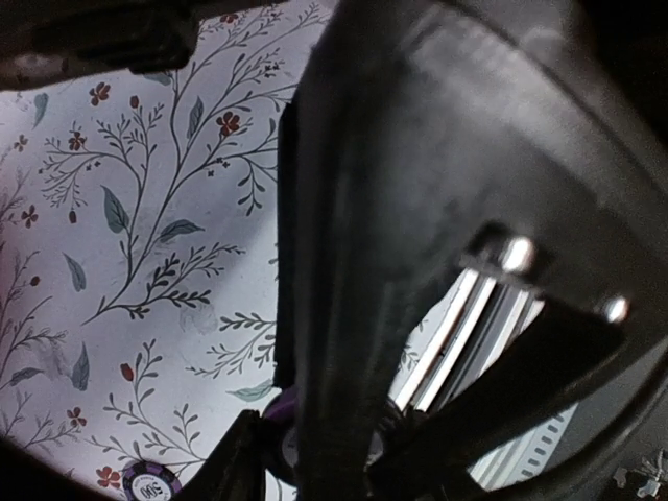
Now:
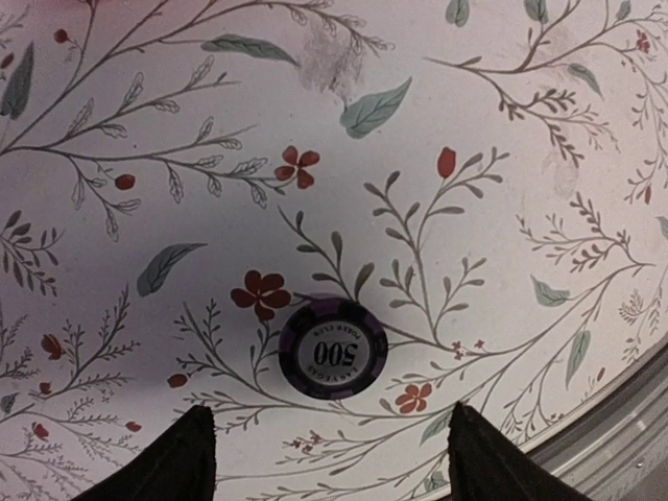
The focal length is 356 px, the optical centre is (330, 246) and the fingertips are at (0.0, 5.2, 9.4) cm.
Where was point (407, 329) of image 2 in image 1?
[178, 460]
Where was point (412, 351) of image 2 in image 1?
[191, 469]
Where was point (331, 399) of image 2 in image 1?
out of view
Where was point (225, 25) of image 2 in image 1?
[10, 369]
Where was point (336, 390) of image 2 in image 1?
out of view
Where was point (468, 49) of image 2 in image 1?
[96, 298]
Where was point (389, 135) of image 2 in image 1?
[94, 378]
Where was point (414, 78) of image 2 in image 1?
[85, 340]
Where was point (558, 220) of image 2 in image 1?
[219, 347]
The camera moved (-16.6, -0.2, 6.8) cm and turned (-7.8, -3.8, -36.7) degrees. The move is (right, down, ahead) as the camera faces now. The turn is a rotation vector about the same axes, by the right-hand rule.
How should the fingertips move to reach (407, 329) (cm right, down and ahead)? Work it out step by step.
Match in image 1: (178, 460)
Lens distortion: too large to triangulate
Estimated depth ≈ 13.2 cm
Right of the camera = (x − centre x) × depth ÷ focal length = (407 − 330) × 13.2 ÷ 356 = 2.9 cm
Down from the camera = (y − centre y) × depth ÷ focal length = (329 − 246) × 13.2 ÷ 356 = 3.1 cm
Offset = (right, down, depth) − fingertips = (2.9, 3.1, 13.2) − (0.0, 5.2, 9.4) = (2.9, -2.1, 3.8) cm
Would closing now pinch that exact spot? no
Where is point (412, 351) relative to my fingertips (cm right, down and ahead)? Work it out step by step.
Match in image 1: (191, 469)
Lens distortion: too large to triangulate
Estimated depth ≈ 13.4 cm
Right of the camera ≈ 3.2 cm
Down from the camera ≈ 4.2 cm
Offset = (right, down, depth) − fingertips = (3.2, 4.2, 13.4) − (0.0, 5.2, 9.4) = (3.2, -1.0, 4.0) cm
Would closing now pinch that exact spot? no
